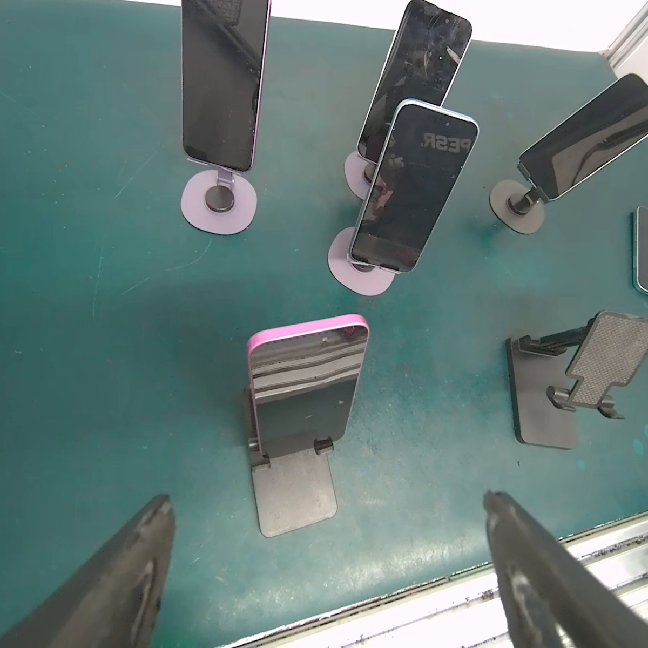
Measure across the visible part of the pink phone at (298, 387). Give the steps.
Real size ≈ 7.1 cm
Edge pixels: (251, 396), (358, 377)
Size in the image = √((358 − 251)² + (396 − 377)²) = 109 px
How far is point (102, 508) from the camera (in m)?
0.294
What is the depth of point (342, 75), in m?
0.537
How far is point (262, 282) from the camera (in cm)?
39.3
